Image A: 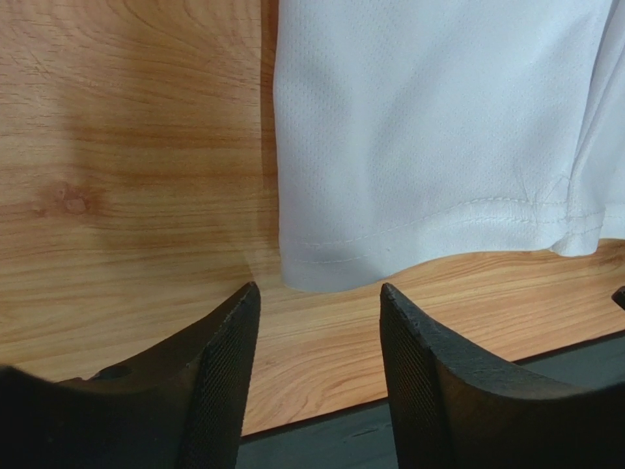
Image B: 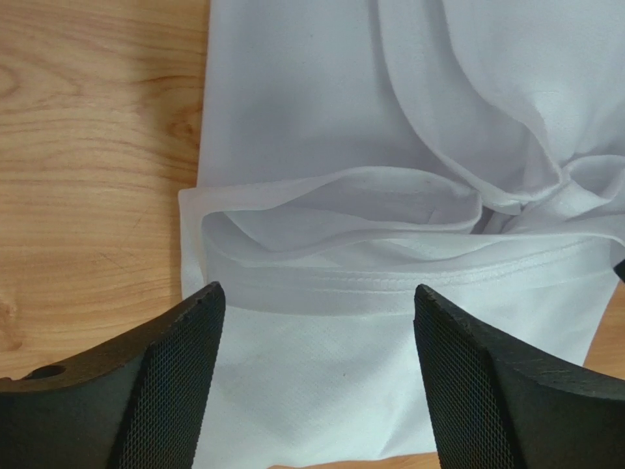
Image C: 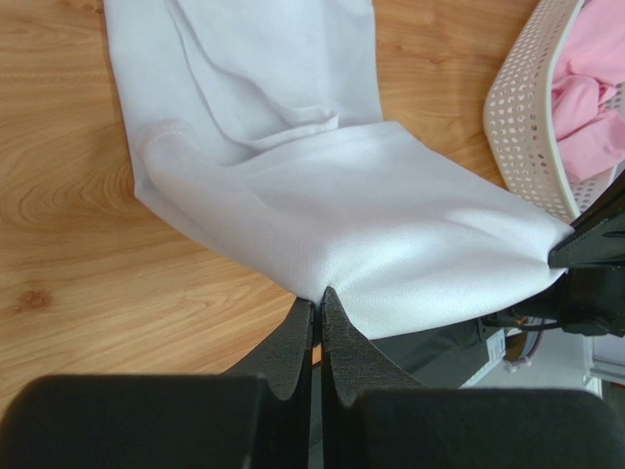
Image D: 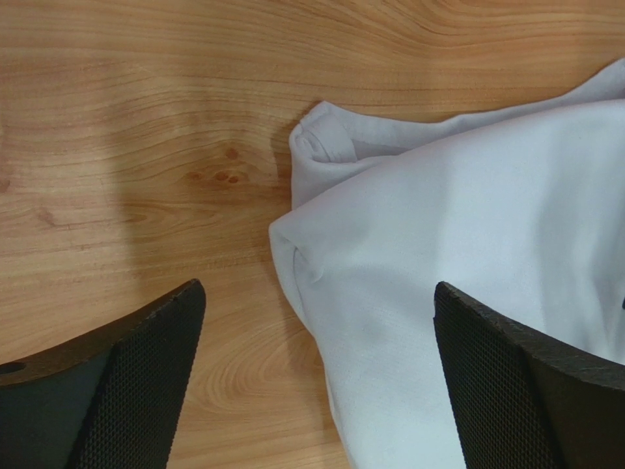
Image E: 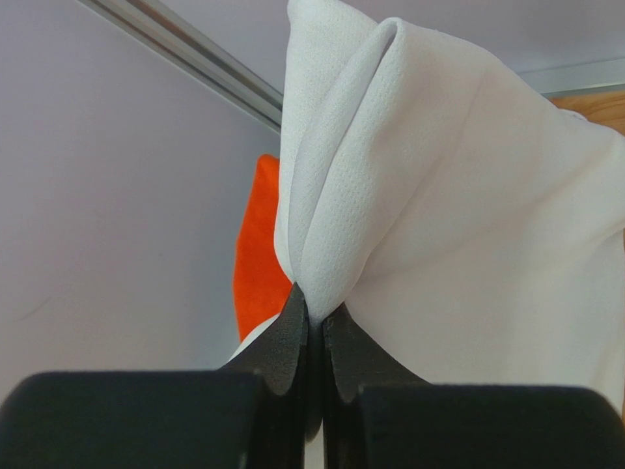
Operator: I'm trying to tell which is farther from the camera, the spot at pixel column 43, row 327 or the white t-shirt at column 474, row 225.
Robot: the spot at pixel column 43, row 327
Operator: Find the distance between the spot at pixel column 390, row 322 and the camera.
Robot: 16.2 cm
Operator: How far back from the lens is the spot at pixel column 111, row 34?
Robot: 36.9 cm
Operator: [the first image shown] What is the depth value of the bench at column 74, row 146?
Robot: 11.2 cm
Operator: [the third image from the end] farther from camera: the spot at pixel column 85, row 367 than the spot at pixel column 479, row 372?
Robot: no
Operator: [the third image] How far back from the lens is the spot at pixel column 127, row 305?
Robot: 25.8 cm
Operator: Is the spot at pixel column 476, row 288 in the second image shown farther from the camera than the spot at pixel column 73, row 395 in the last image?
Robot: yes
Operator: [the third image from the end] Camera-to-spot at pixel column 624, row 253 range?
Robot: 25.6 cm
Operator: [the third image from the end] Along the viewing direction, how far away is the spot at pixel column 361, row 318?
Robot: 16.4 cm
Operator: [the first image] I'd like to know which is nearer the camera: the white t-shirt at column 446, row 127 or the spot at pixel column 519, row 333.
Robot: the white t-shirt at column 446, row 127
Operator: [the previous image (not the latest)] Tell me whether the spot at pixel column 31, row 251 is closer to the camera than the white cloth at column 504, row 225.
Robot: yes
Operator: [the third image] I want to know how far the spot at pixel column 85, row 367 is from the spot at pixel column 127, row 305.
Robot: 4.1 cm
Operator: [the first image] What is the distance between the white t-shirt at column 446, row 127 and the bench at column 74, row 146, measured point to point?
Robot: 11.3 cm
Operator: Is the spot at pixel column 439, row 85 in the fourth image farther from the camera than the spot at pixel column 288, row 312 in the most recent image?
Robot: yes
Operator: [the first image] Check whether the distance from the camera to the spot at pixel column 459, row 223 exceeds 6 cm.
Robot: yes
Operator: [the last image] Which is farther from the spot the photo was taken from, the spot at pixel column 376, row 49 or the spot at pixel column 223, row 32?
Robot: the spot at pixel column 223, row 32
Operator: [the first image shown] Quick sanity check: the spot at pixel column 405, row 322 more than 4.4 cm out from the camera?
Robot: yes
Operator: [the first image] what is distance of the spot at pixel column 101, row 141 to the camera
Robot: 11.4 cm
